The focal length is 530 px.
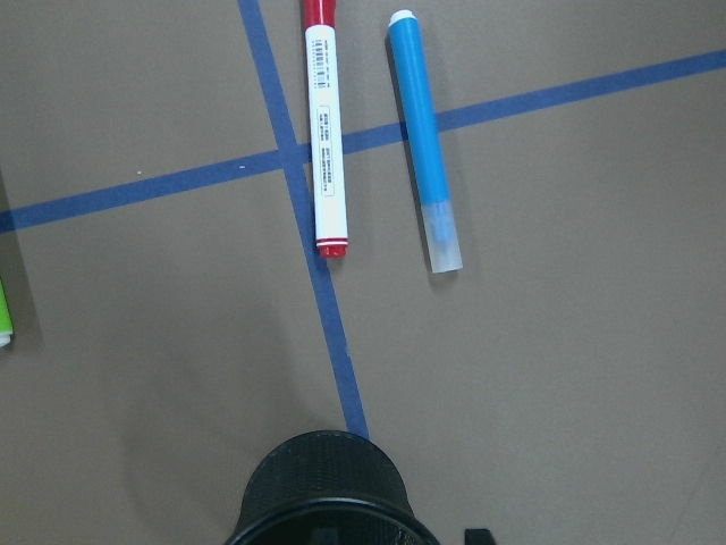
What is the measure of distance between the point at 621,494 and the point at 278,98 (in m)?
0.274

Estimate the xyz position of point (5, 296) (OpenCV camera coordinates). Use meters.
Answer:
(-0.172, 0.011, 0.252)

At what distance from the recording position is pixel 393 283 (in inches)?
10.68

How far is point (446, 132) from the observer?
0.910 feet

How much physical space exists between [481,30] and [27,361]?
0.284 meters

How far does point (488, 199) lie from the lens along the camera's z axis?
27.8 cm

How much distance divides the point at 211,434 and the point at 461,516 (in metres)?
0.133

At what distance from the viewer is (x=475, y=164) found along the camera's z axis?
0.912 feet

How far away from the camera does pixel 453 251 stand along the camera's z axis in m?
0.265

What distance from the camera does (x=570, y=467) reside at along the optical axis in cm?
27.6

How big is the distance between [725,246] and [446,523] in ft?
0.700

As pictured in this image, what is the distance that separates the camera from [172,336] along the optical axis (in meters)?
0.259

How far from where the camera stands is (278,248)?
0.266m

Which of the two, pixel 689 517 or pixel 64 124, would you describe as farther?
pixel 689 517

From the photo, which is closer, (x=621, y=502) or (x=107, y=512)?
(x=107, y=512)

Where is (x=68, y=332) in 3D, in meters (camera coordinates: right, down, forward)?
(-0.143, 0.028, 0.254)

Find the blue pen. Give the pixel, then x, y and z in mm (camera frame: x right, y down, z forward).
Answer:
(427,148), at (32, -63, 264)

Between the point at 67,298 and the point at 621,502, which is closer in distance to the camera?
the point at 67,298

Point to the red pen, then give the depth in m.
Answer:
(322, 136), 0.257 m
